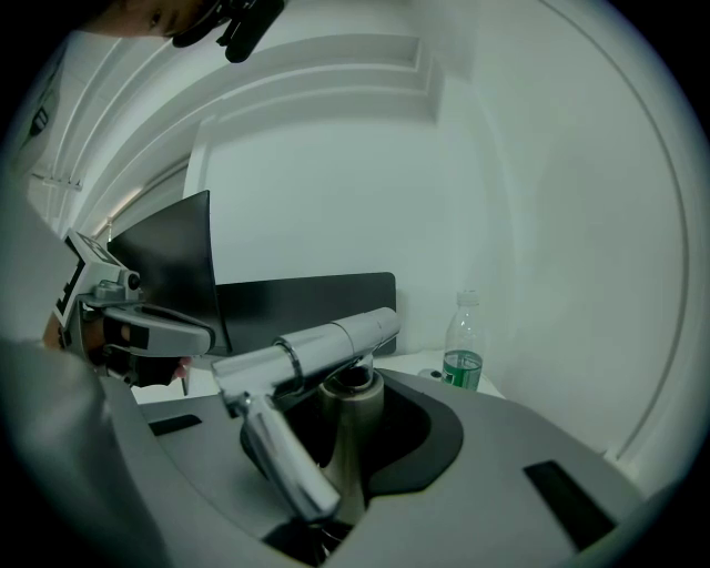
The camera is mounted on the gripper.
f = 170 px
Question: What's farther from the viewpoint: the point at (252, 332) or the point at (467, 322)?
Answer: the point at (252, 332)

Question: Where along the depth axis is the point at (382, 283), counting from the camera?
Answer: 17.3 inches

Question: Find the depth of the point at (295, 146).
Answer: 17.9 inches

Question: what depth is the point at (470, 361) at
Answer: 8.2 inches

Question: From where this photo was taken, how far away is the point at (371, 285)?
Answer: 17.3 inches

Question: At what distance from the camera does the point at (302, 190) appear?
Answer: 18.4 inches

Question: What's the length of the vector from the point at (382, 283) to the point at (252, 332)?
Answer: 15.7 inches

